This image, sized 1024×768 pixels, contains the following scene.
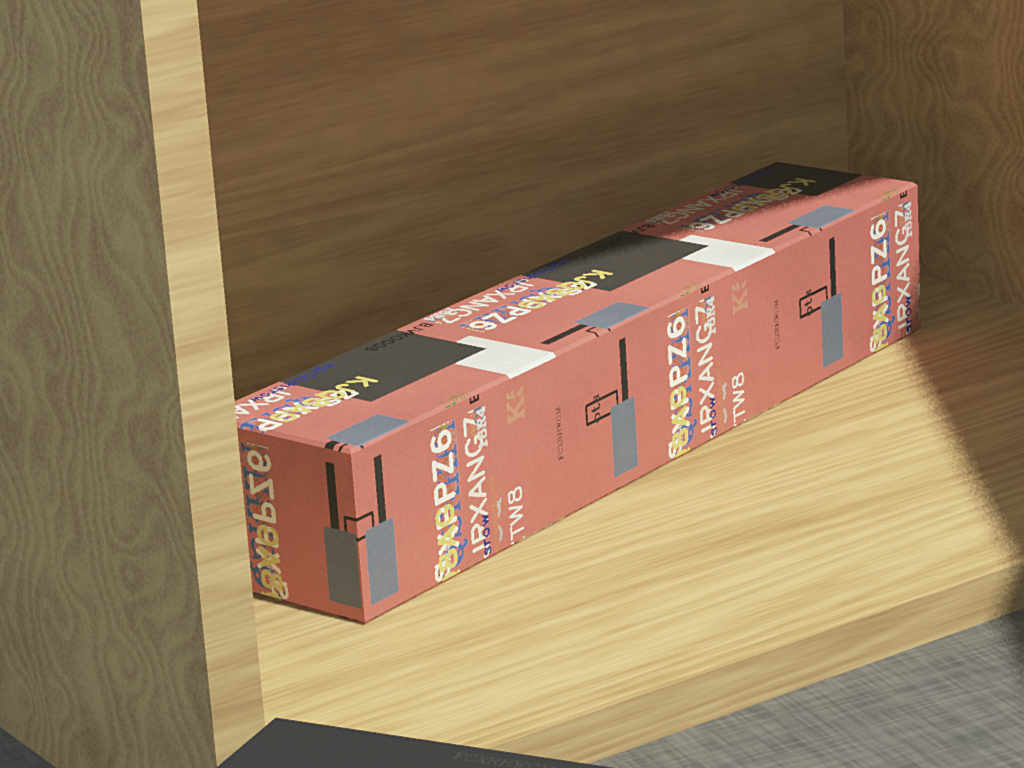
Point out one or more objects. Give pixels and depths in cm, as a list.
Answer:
- box (567, 384): 74.3 cm

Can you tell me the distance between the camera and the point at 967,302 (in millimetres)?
870

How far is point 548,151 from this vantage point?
2.799ft

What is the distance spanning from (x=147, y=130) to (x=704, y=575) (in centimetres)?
19.0

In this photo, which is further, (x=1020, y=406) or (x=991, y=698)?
(x=1020, y=406)

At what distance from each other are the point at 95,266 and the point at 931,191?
330 mm

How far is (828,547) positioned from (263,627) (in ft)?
0.39

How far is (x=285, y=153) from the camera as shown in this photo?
2.661 ft

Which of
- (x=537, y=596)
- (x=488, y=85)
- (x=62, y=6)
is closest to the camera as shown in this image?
(x=62, y=6)

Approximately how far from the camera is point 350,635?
699 mm

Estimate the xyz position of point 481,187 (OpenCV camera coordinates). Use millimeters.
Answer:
(-7, -47, 845)

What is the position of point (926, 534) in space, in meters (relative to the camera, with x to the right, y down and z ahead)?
(0.086, 0.031, 0.730)

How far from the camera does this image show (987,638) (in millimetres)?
703

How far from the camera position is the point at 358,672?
68.2cm

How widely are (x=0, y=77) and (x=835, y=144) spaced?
0.33m

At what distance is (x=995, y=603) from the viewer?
0.71 meters

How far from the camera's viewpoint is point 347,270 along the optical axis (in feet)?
2.72

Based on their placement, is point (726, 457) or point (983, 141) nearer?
point (726, 457)
